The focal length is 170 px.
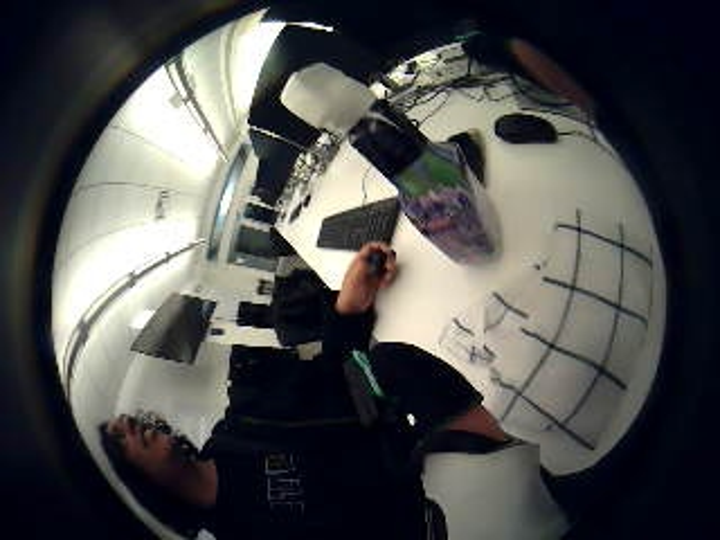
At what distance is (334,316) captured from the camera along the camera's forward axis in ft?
1.053

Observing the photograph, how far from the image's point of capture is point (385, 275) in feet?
0.947

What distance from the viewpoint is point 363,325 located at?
32.4 cm

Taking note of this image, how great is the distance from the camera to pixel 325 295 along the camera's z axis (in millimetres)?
336

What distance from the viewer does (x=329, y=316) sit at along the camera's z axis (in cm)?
32.4

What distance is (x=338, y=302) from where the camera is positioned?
31.2cm

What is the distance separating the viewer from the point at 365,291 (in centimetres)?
29.5

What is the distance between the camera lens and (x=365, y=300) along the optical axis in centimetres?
30.3
